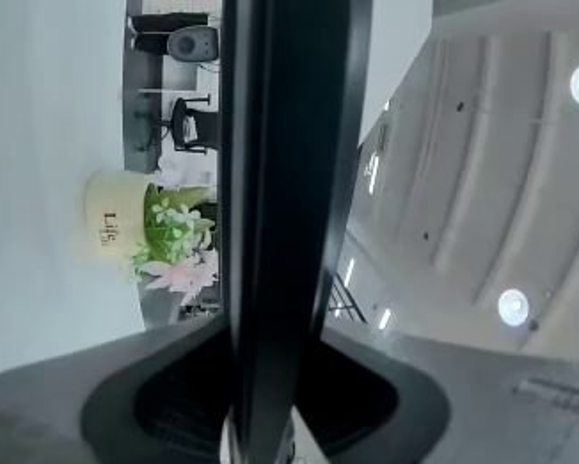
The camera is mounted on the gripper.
For pixel x=162, y=146 versus pixel x=150, y=235, closer to the camera is pixel x=150, y=235.
Straight-line distance, pixel x=411, y=114 to pixel x=150, y=235: 7.25 m.
Measured in 3D, the distance from pixel x=469, y=38 to pixel x=162, y=146 is 6.22 m.
